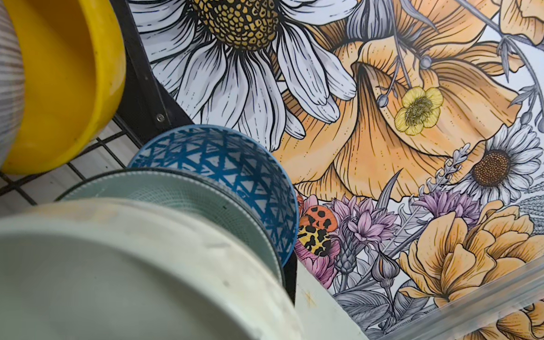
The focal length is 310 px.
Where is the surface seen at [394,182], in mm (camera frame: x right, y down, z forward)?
(181, 19, 439)

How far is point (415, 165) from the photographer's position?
0.427 metres

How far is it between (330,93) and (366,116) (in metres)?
0.054

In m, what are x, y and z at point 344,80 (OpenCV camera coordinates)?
(0.093, -0.103, 0.395)

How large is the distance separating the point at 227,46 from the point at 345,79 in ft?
0.484

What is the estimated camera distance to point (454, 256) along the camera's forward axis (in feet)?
1.571

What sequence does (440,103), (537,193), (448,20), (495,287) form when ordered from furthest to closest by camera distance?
(495,287) > (537,193) > (440,103) > (448,20)

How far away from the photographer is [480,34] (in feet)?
1.185

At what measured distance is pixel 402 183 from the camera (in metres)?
0.439

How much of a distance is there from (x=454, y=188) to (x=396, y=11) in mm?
244

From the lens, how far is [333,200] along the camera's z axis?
0.458 meters

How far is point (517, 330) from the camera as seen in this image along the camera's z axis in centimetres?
43.6

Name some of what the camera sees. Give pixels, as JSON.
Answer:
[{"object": "cream bowl", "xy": [63, 329]}, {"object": "pale teal bowl", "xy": [170, 193]}]

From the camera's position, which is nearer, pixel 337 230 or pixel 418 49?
pixel 418 49

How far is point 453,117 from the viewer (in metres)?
0.398

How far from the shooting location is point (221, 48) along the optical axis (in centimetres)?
39.5

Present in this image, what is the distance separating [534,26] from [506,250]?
0.315 m

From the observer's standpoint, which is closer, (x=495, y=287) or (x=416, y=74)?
(x=416, y=74)
